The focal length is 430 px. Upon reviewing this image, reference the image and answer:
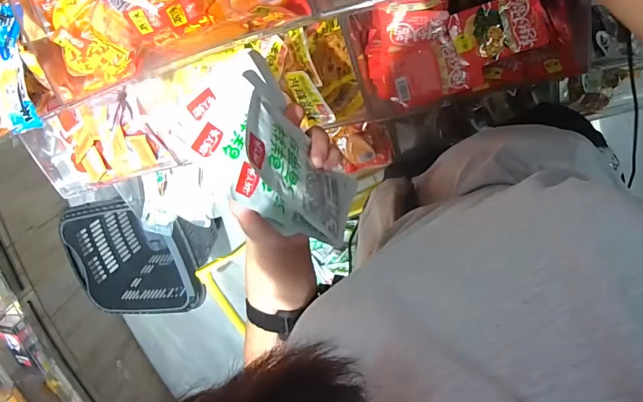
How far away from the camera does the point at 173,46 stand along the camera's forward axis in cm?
33.4

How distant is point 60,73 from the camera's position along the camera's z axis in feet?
1.316

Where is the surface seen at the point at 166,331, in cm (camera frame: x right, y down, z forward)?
(-71.1, 59.2, 178.4)

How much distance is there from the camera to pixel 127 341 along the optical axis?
201.6 cm

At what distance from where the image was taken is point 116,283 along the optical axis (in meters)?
1.406

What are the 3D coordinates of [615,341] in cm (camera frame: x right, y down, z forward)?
(12.4, 6.8, 14.9)

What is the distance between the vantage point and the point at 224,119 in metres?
0.274

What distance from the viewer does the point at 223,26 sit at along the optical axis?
31.6 centimetres

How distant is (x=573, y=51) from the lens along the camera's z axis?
483 mm

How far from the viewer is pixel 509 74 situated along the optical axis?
1.684 feet

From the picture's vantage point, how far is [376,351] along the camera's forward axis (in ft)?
0.737

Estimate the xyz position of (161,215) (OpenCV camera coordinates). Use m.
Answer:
(-0.350, 0.039, 0.893)
